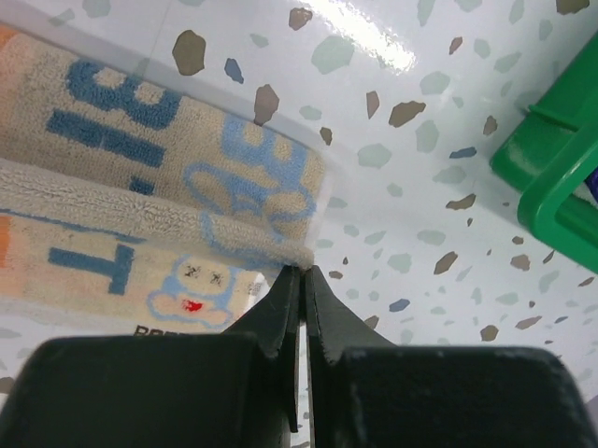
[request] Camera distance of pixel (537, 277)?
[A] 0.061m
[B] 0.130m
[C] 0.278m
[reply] [C] 0.278m
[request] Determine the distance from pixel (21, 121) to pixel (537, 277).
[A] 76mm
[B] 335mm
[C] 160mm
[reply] [B] 335mm
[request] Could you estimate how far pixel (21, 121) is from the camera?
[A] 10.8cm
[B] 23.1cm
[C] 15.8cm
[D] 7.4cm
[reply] [C] 15.8cm
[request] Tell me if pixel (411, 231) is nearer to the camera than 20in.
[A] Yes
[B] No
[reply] [A] Yes
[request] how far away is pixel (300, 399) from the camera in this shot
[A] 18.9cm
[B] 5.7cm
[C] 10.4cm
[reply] [C] 10.4cm
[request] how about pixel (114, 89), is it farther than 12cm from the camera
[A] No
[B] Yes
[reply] [B] Yes
